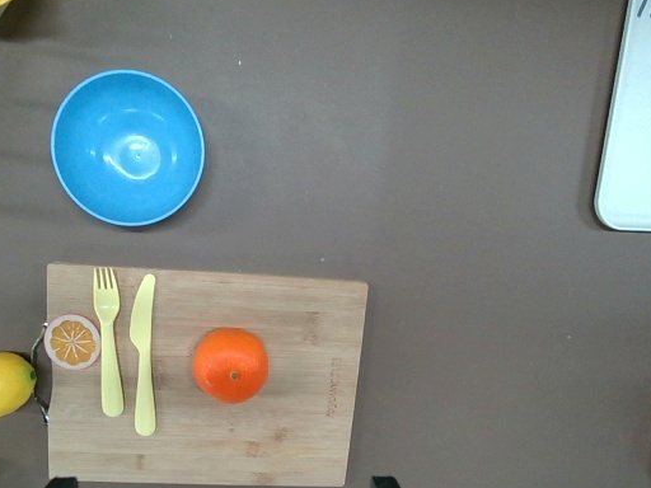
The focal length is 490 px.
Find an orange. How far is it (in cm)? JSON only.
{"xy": [229, 365], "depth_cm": 47.0}
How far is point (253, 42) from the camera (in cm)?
48.3
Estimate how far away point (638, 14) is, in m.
0.507
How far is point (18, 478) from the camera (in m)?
0.546
